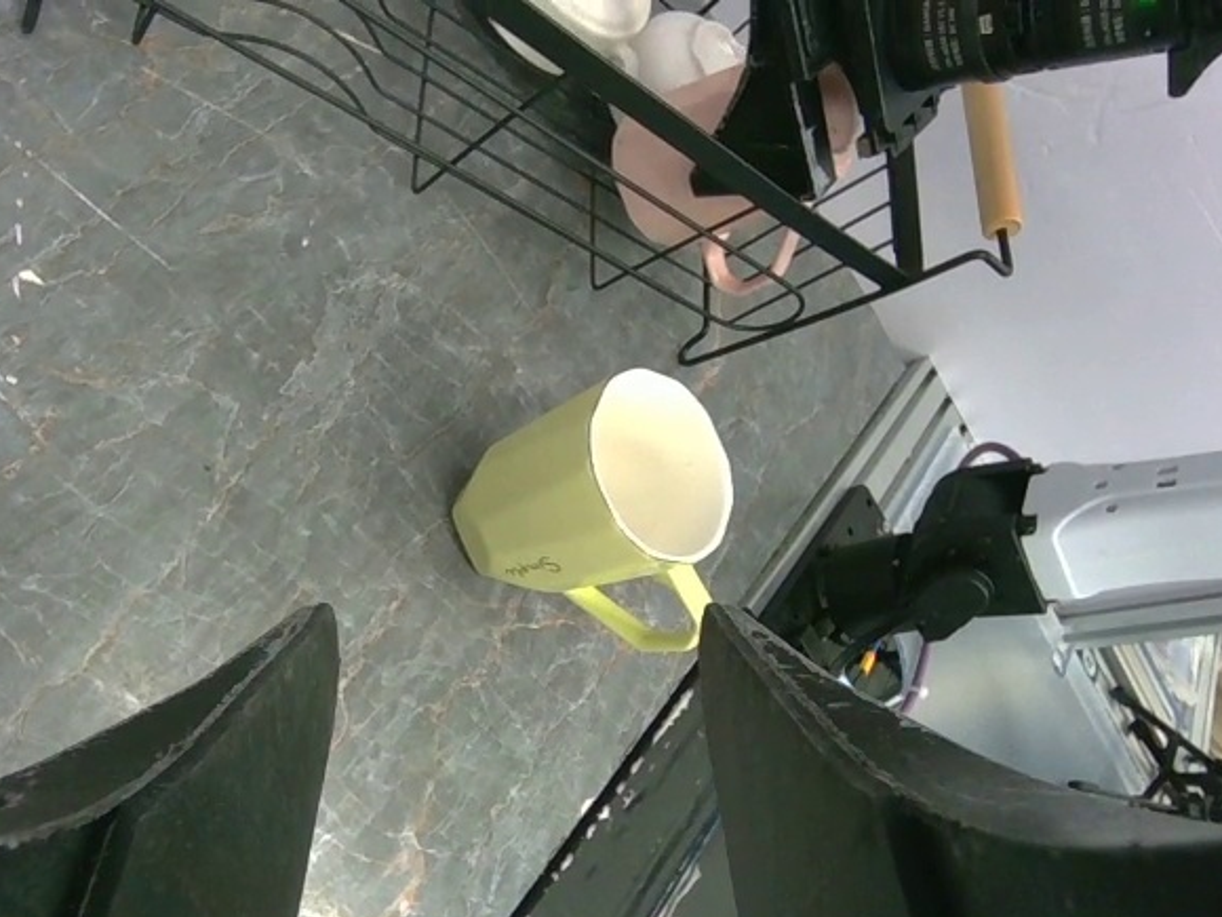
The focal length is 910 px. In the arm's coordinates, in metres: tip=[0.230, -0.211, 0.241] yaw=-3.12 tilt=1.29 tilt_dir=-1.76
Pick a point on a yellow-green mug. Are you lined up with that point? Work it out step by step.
Yellow-green mug: pixel (593, 506)
Where the gripper would land, going straight down: (137, 737)
Gap right in the picture ≈ 0.130 m
Gap up in the picture ≈ 0.085 m
Picture right, in the arm's axes = (cos(yaw), sin(yaw)) = (cos(-3.12), sin(-3.12)) = (-1.000, -0.022)
Picture up, in the arm's axes = (-sin(yaw), cos(yaw)) = (0.022, -1.000)
Move = gap right × picture right + gap up × picture up = 0.130 × (-1.000, -0.022) + 0.085 × (0.022, -1.000) = (-0.128, -0.088) m
Goal = tip + move = (0.230, -0.211) + (-0.128, -0.088) = (0.102, -0.299) m
Length of the move = √((-0.128)² + (-0.088)²) = 0.155 m
Lined up (within 0.02 m)? 0.155 ≥ 0.02, so no
